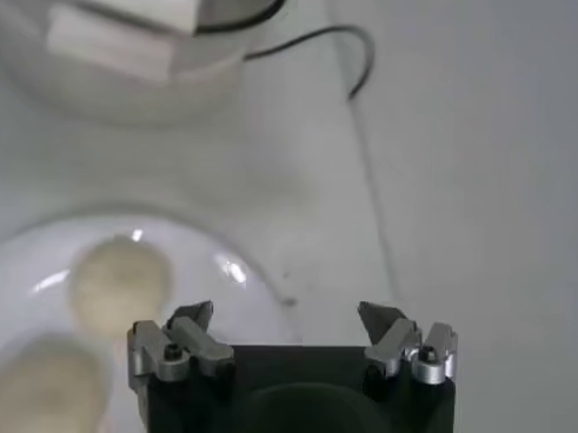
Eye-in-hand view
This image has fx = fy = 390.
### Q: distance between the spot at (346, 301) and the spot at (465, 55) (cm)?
34.0cm

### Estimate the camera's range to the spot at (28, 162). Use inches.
12.2in

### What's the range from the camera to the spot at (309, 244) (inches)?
15.7in

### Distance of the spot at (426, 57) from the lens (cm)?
51.5cm

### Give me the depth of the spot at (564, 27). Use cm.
49.3cm

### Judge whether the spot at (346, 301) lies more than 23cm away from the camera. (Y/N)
Y

